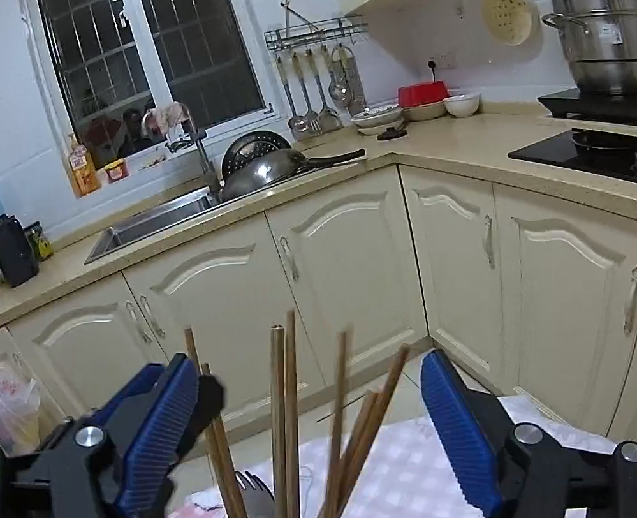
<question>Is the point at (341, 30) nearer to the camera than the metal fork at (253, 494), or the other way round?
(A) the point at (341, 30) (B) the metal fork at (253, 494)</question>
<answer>B</answer>
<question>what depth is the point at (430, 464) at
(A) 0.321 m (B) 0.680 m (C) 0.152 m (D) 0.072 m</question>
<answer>A</answer>
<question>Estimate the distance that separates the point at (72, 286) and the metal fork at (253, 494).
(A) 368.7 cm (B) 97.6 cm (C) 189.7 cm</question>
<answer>B</answer>
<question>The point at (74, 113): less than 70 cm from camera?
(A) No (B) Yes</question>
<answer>A</answer>
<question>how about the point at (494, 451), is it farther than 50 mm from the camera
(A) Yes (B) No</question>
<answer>A</answer>
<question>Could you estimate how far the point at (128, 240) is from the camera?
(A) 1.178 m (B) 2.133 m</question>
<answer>A</answer>
